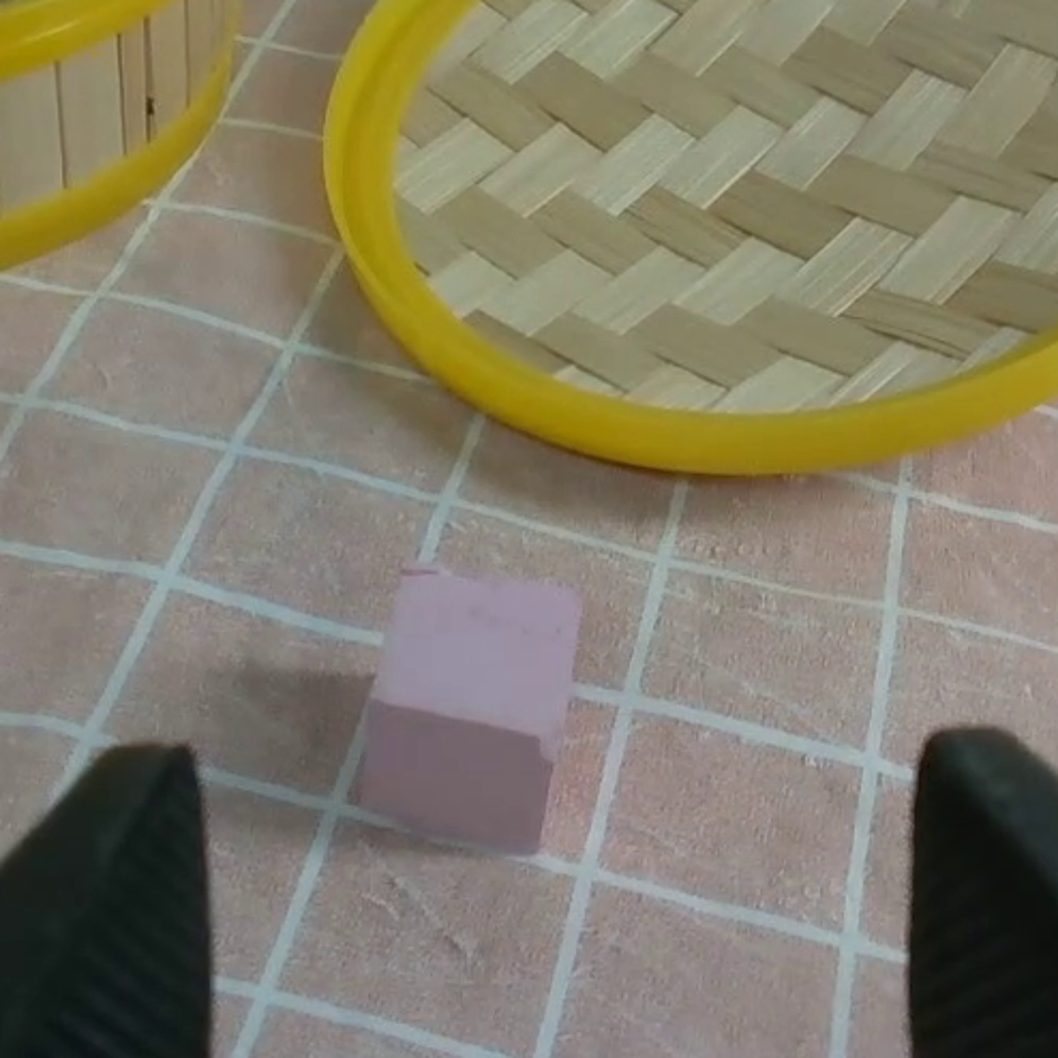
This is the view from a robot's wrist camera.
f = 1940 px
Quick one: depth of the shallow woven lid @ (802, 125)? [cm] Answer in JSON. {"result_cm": 49.2}
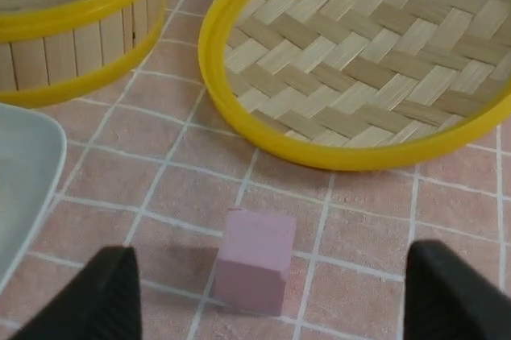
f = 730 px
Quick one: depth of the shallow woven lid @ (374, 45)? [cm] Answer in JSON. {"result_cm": 49.3}
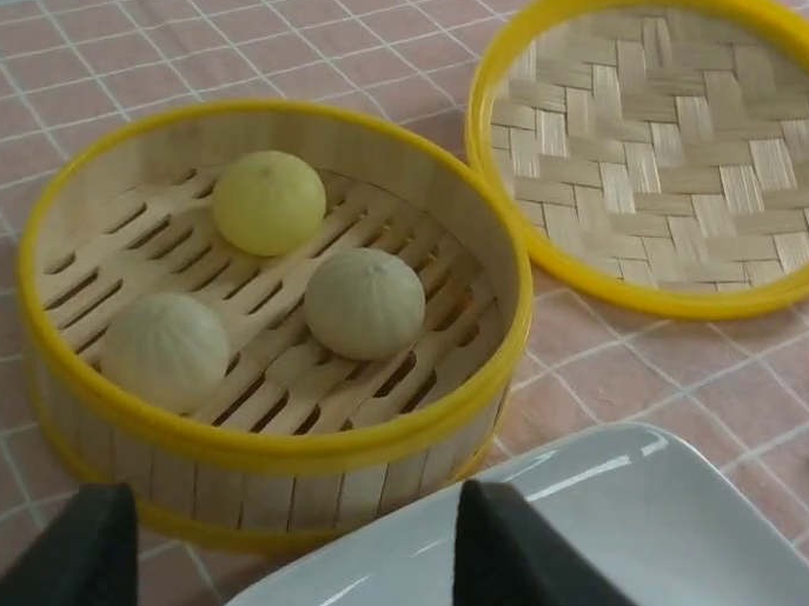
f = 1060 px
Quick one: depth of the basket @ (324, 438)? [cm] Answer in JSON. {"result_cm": 38.0}
